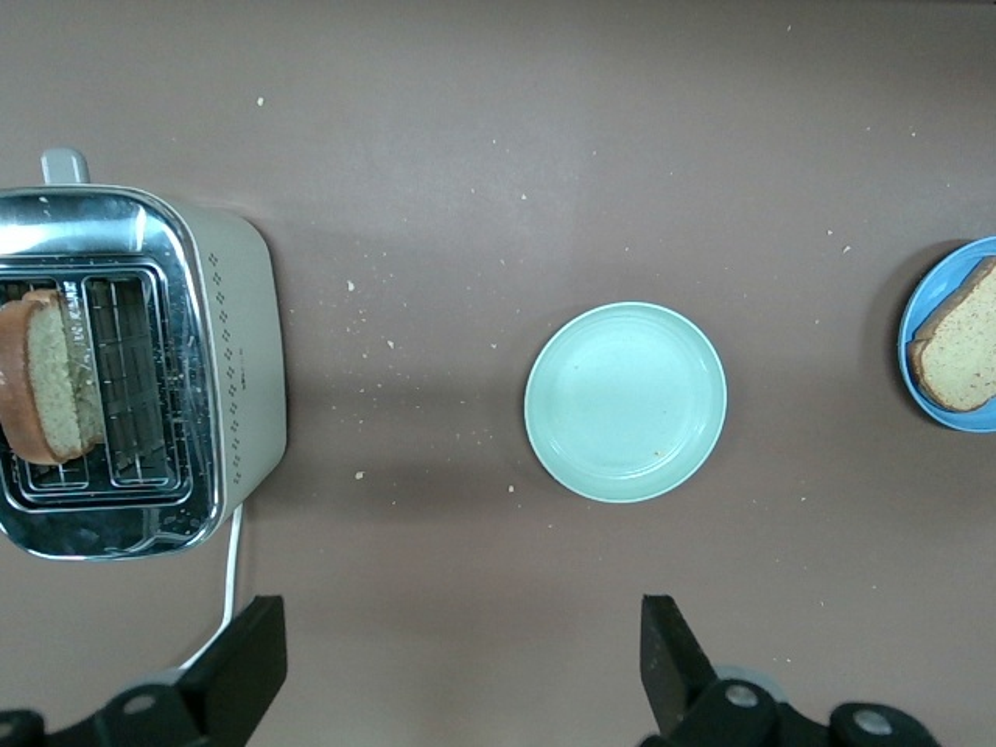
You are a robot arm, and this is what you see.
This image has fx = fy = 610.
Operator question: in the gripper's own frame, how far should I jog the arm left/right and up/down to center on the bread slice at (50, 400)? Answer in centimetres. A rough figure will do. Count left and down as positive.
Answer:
(26, -3)
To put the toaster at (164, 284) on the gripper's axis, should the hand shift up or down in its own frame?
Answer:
up
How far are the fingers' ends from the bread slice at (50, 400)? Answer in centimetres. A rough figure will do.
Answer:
32
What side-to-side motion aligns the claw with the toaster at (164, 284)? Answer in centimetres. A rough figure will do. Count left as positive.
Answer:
21
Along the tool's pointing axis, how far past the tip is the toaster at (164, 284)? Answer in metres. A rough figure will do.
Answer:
0.23
